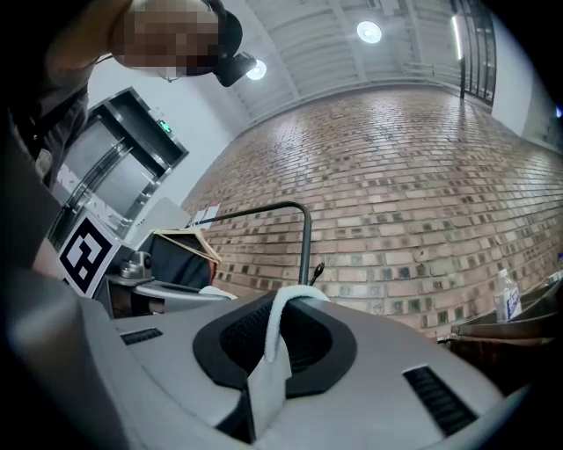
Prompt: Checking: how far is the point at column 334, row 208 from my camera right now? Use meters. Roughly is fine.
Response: 0.67 meters.

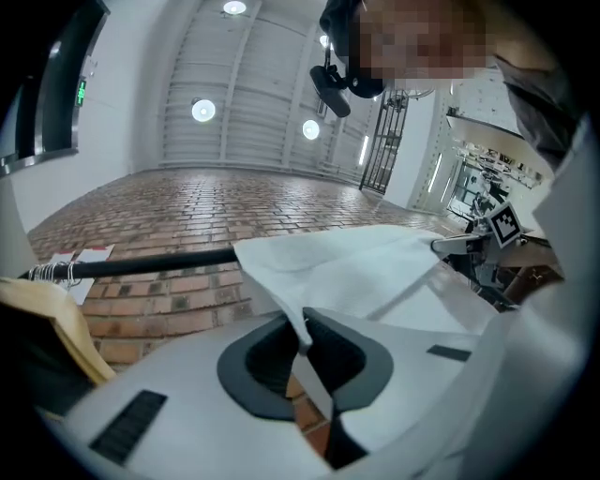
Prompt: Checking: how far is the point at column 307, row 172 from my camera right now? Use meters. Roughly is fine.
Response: 4.59 meters.

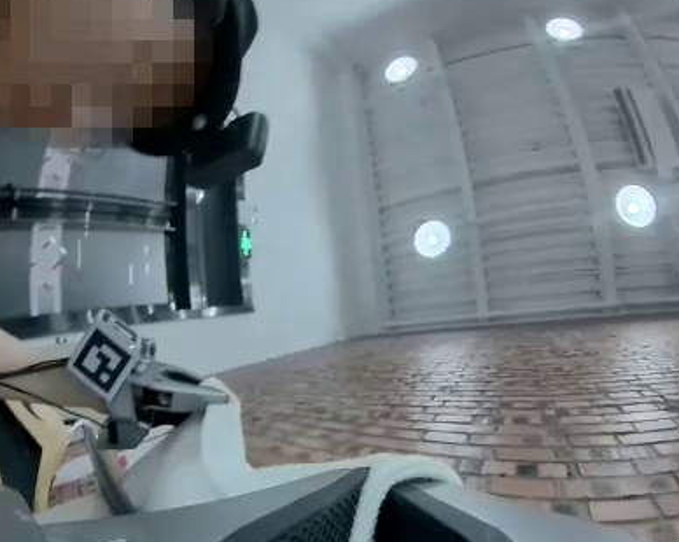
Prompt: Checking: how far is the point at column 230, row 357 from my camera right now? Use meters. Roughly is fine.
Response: 2.52 meters.

